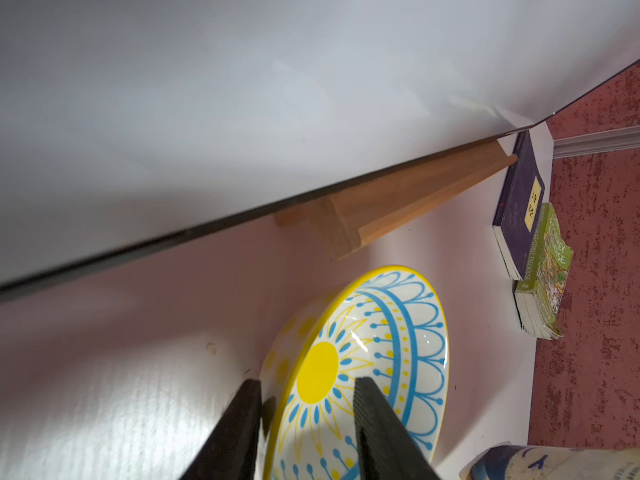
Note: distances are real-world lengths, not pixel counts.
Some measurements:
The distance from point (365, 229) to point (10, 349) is 11.5 centimetres.
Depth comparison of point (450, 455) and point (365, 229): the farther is point (450, 455).
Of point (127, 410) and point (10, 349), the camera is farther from point (127, 410).
